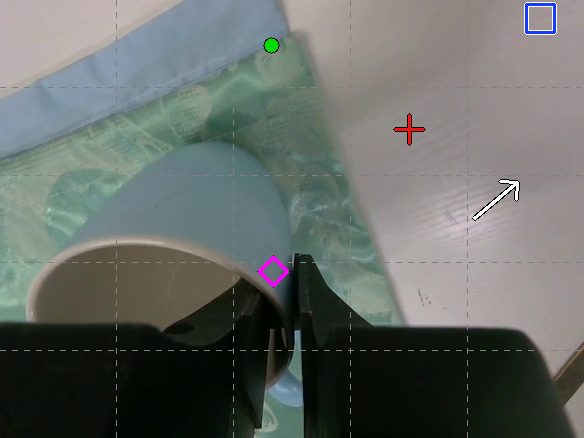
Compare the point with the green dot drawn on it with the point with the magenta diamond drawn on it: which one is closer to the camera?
the point with the magenta diamond drawn on it
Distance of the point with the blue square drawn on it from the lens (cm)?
approximately 15.8 centimeters
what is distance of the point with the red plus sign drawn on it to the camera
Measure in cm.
approximately 18.2 centimeters
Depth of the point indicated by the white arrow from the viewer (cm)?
approximately 19.0 centimeters
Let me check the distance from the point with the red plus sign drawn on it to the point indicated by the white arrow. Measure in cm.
approximately 6.6 centimeters
